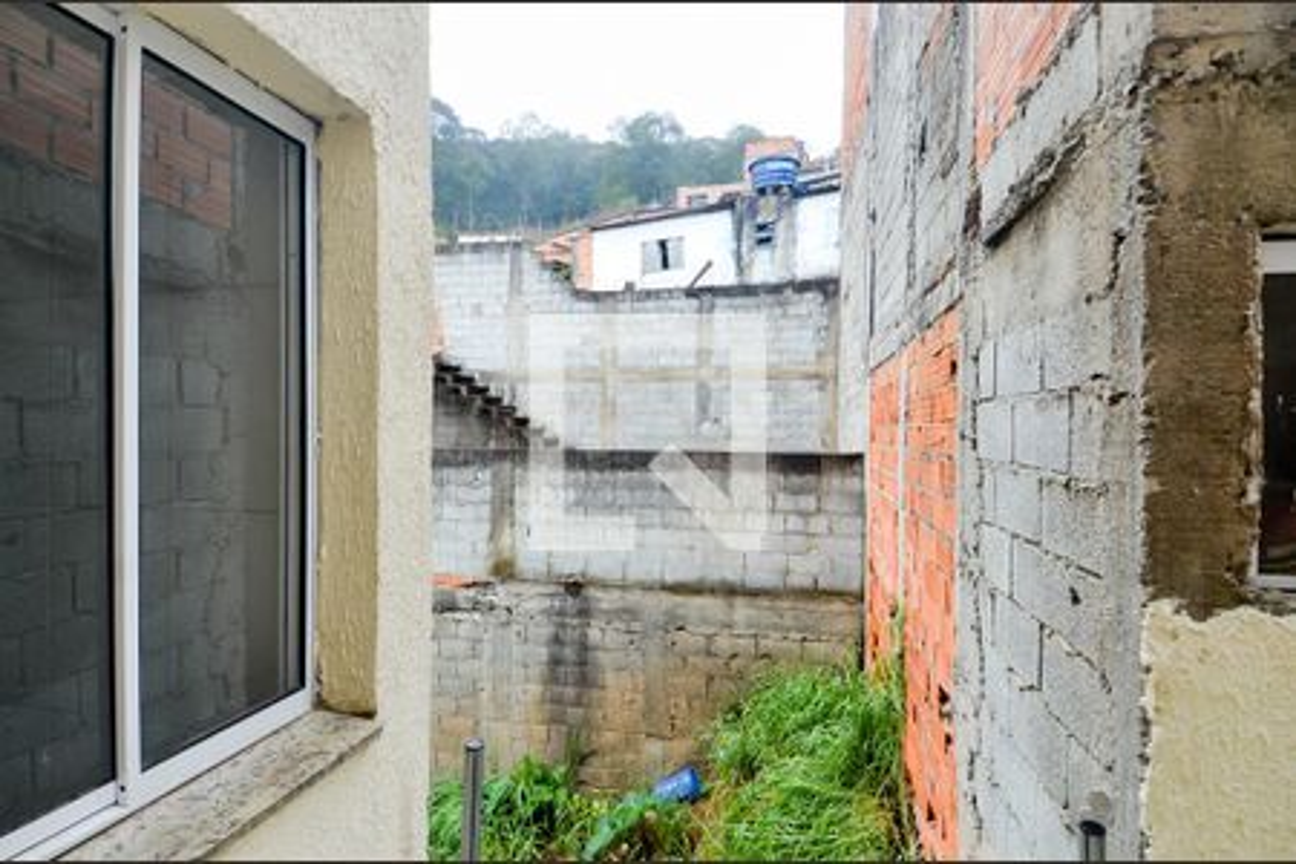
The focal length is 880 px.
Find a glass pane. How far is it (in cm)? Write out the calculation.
Pixel: (220, 410)
Endpoints: (203, 87), (220, 727)
Size in the image = √((220 - 203)² + (727 - 87)²) = 640 px
Physical size ≈ 100.0 cm
Depth = focal length × physical size / size in the image = 880 × 100.0 / 640 = 137.5 cm
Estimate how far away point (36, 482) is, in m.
1.697
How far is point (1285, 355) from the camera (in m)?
1.170
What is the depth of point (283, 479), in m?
1.258
